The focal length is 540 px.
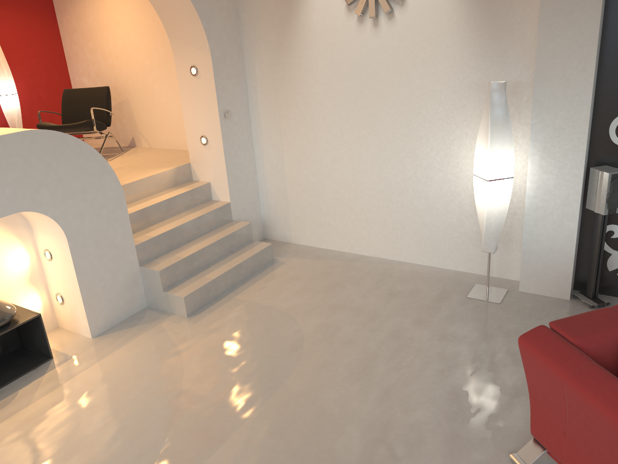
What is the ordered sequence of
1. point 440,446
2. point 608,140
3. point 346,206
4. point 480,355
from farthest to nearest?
point 346,206 → point 608,140 → point 480,355 → point 440,446

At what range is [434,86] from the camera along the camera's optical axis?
4634mm

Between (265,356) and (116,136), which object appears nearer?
(265,356)

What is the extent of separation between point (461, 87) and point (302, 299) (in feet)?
7.50

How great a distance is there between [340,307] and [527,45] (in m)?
2.57

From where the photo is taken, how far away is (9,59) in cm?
648

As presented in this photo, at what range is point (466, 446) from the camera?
3.01 m

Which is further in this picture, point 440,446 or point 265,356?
point 265,356

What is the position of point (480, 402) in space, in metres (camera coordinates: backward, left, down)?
(-3.34, -1.07, 1.06)

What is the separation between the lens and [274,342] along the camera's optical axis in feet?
13.7

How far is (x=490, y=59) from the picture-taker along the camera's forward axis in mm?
4320

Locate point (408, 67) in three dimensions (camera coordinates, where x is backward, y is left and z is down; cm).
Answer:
(-470, -87, -144)

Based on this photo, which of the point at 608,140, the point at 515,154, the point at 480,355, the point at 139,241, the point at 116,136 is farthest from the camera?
the point at 116,136

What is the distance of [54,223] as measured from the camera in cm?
407

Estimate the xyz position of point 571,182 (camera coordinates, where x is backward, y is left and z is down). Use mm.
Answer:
(-4121, -2019, -383)

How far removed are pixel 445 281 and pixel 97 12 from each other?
204 inches

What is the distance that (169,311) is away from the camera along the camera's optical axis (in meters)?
4.73

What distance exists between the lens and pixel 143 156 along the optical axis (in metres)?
6.29

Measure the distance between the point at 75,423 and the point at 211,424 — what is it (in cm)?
90

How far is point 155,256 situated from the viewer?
16.1ft

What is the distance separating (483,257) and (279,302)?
1.92 metres

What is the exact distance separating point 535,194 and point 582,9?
1.38 metres
